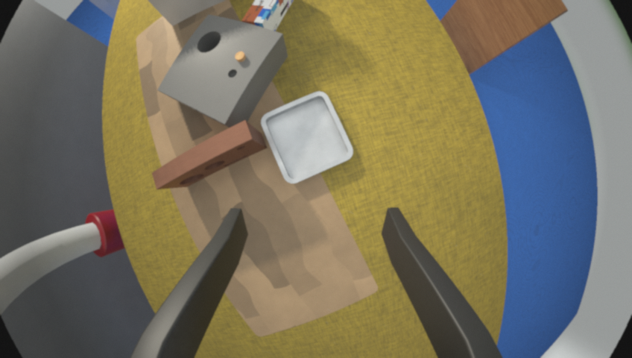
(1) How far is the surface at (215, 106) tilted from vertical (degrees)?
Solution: 90
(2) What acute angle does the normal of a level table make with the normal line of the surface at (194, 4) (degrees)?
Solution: 90
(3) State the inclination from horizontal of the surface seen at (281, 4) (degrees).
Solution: 90
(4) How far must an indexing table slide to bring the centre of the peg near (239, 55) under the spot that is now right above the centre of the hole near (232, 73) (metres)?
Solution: 0.022
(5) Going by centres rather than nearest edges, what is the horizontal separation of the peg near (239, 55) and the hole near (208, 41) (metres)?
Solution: 0.061
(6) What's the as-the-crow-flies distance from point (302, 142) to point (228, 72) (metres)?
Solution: 0.125
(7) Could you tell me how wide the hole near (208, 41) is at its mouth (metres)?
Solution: 0.035
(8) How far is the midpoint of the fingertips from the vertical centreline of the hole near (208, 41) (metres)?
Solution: 0.242
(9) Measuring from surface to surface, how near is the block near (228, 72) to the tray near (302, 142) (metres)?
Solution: 0.021
